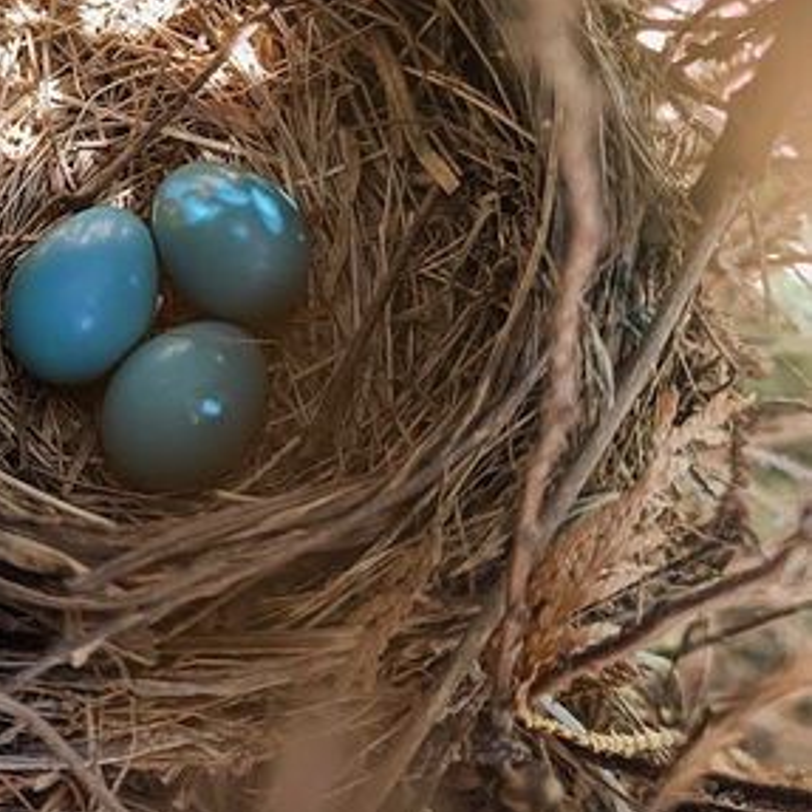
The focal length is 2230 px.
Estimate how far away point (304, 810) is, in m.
0.250
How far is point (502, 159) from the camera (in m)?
0.304
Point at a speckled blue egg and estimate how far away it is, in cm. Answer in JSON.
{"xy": [83, 295], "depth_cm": 31.8}
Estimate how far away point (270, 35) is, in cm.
33.9
